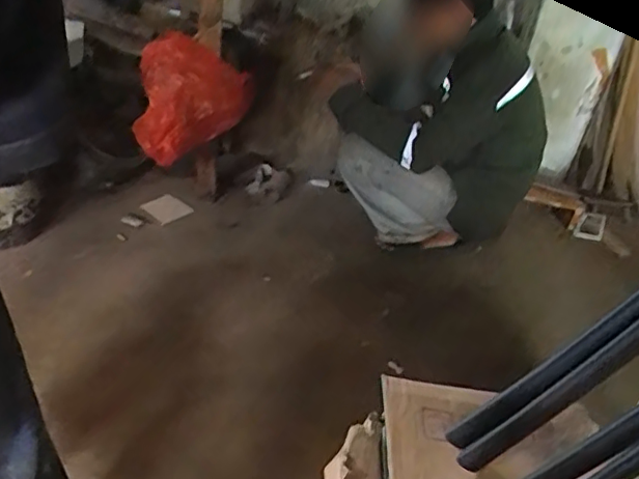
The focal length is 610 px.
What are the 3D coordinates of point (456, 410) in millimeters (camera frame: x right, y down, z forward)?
(203, 252, 900)

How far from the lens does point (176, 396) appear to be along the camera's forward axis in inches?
56.94

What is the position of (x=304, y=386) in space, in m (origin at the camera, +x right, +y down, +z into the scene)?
(-0.036, 0.351, 1.456)

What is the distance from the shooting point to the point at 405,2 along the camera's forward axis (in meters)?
1.540

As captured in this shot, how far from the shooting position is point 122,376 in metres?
1.484

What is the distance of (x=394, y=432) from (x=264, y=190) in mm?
1247

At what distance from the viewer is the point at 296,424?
133.4cm

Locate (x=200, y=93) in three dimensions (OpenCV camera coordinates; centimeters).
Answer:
(-32.0, -39.3, 163.7)

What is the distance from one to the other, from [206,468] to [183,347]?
0.398 metres

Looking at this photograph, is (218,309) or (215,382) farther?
(218,309)

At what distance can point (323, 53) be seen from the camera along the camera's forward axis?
1850 mm

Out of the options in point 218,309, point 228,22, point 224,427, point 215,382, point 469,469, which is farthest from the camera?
point 228,22

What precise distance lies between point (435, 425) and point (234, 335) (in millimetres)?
817

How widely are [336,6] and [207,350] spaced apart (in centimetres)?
122.6

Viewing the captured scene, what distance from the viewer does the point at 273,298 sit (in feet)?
5.619

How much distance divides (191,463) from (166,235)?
79.5 cm

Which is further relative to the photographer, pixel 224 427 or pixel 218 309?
pixel 218 309

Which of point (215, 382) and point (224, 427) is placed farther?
point (215, 382)

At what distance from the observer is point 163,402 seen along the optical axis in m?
1.423

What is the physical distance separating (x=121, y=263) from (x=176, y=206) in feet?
0.878

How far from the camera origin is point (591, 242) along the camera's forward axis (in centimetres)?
202.7

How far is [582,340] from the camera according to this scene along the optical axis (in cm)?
79.7

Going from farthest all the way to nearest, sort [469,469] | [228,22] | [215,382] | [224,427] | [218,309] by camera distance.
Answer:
[228,22] → [218,309] → [215,382] → [224,427] → [469,469]
